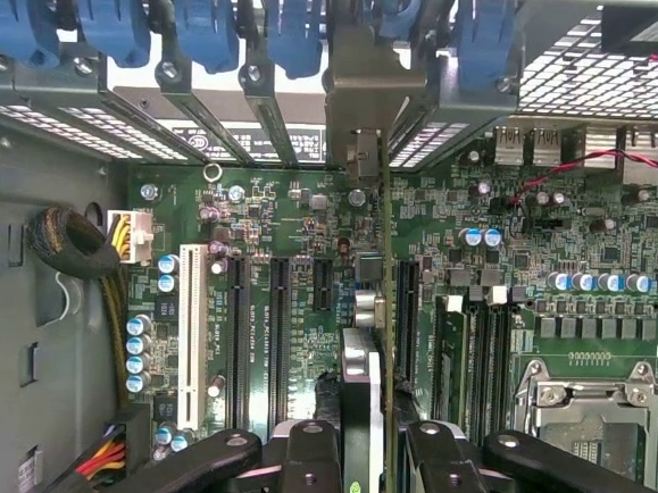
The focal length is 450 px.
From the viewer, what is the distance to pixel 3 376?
0.486 feet

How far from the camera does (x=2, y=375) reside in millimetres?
148

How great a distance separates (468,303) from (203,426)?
141mm

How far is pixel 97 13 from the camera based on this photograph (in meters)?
0.095

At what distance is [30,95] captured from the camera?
0.372 ft

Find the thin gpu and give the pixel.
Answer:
(360, 376)

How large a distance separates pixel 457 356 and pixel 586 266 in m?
0.084

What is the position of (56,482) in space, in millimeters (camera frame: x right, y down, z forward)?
(-103, 89, 168)

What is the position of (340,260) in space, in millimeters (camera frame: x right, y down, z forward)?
(6, 7, 219)

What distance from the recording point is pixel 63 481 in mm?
167

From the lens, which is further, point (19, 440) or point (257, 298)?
point (257, 298)

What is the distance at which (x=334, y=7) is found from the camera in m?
0.102

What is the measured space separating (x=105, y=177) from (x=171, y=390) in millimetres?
106

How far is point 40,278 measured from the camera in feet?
0.545

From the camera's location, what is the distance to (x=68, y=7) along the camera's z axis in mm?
104

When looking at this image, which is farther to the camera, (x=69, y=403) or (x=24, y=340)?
(x=69, y=403)

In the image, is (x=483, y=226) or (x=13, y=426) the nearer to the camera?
(x=13, y=426)

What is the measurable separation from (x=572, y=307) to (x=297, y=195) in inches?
5.84
